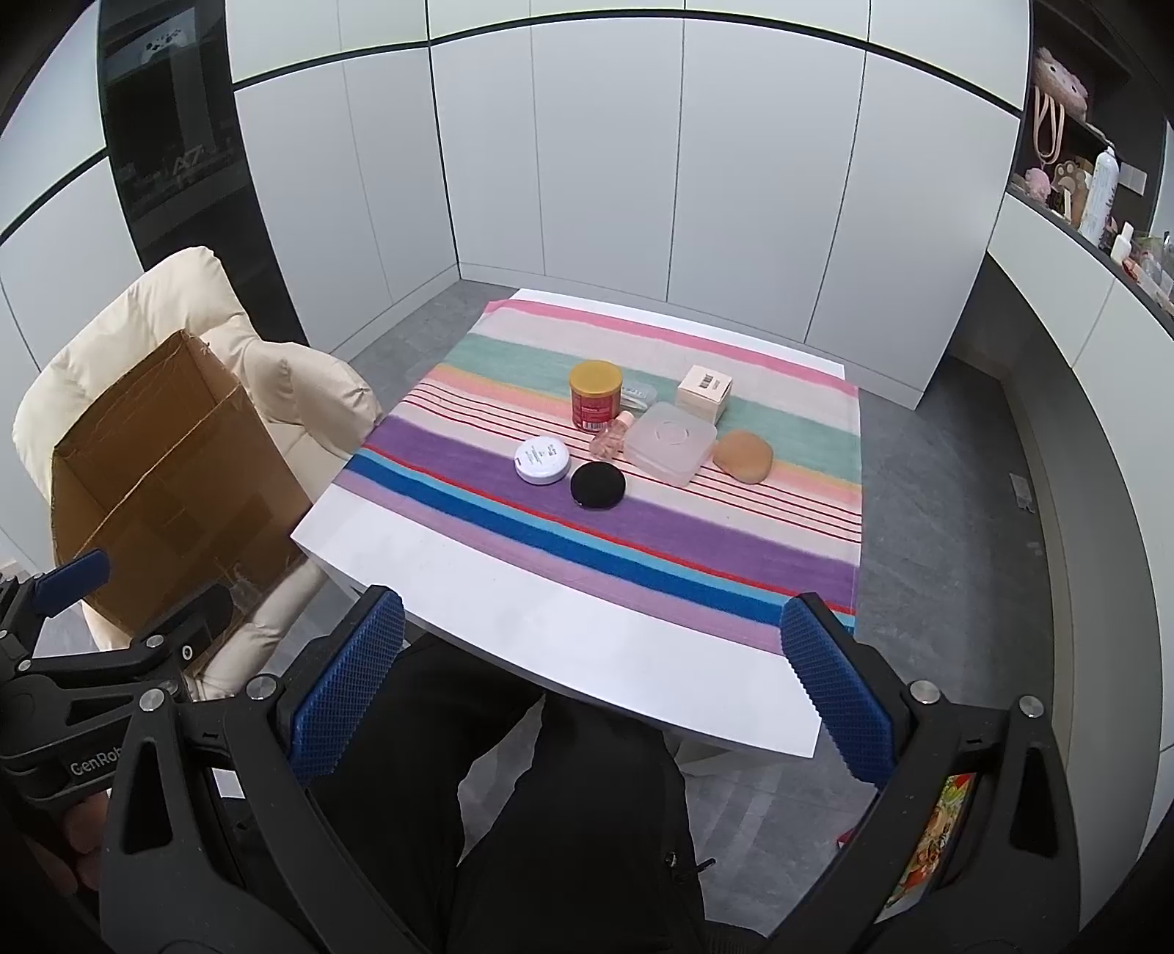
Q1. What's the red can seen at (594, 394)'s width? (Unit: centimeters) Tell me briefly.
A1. I'd put it at 5.1 cm.

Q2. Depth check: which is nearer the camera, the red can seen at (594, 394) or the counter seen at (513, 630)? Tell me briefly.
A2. Closer: the counter

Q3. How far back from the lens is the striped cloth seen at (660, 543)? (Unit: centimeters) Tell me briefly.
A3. Approximately 40.6 cm.

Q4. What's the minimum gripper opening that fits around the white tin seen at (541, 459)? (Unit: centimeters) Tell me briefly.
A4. About 5.7 cm across.

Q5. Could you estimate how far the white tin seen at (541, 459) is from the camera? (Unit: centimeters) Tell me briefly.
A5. Estimated at 45.3 cm.

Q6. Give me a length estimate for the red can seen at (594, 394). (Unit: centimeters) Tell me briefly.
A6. It's 7.7 cm long.

